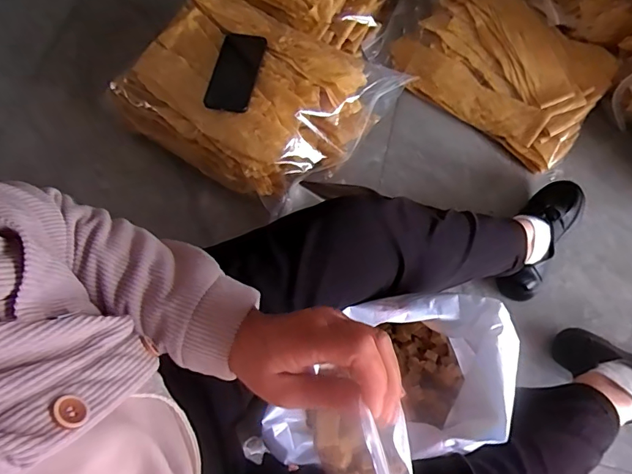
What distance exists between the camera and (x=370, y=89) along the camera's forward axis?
805 millimetres

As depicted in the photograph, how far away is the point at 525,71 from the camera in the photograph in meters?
0.873

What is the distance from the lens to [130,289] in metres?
0.346

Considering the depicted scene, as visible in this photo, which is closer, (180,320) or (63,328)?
(63,328)

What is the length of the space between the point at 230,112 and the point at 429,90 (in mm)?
439

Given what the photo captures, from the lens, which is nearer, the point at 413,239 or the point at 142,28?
the point at 413,239

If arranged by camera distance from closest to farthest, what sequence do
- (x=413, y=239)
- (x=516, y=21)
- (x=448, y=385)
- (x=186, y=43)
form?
1. (x=413, y=239)
2. (x=448, y=385)
3. (x=186, y=43)
4. (x=516, y=21)

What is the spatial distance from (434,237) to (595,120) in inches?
23.62

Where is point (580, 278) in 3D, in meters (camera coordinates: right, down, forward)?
(0.509, 0.080, 0.855)

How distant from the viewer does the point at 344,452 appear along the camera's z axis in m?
0.356

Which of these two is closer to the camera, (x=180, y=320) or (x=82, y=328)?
(x=82, y=328)

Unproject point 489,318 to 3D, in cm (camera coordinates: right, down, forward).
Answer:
(21.3, 10.0, 55.0)

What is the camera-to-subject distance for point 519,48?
873 mm

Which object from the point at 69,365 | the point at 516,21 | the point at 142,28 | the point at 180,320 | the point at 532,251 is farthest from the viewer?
the point at 142,28

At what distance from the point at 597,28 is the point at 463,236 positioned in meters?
0.610

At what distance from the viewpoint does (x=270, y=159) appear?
758 millimetres

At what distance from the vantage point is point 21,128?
3.215ft

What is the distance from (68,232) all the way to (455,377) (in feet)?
1.843

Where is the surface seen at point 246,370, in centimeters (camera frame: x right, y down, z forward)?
(-4.8, 9.1, 31.1)

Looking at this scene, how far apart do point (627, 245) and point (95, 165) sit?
109.8 centimetres

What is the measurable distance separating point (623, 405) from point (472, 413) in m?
0.285

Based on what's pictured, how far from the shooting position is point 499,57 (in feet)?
2.908

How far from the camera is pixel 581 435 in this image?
59.6 cm
